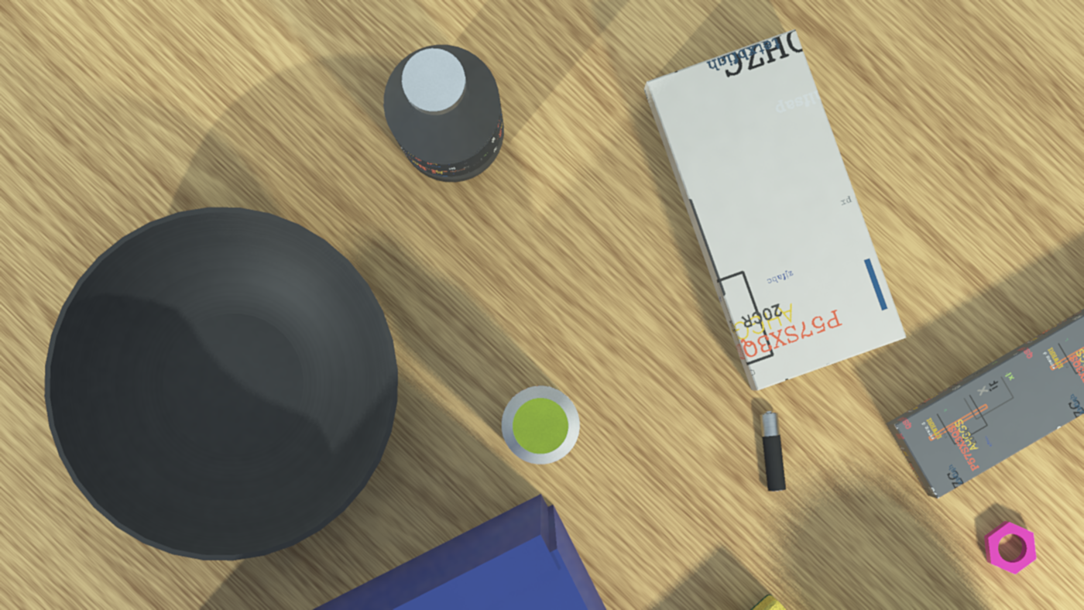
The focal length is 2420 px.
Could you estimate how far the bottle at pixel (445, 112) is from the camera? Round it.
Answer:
around 117cm
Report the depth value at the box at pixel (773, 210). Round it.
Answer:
around 134cm
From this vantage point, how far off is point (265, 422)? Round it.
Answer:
around 137cm
